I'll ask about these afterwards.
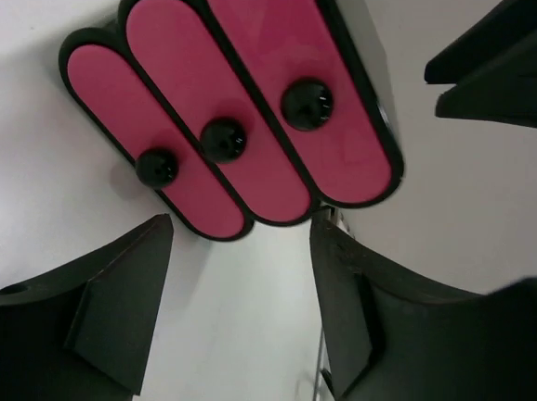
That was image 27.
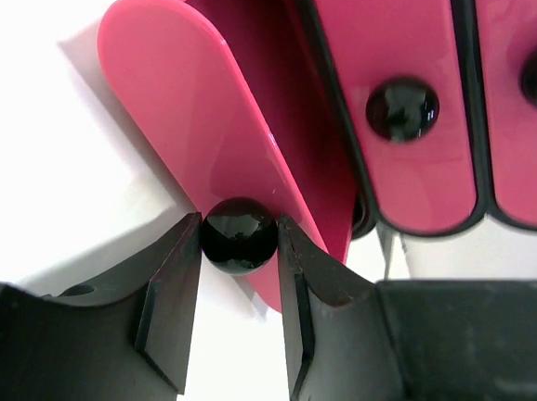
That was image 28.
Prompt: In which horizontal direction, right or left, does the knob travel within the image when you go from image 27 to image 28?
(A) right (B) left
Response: A

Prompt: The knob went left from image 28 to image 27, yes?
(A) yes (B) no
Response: A

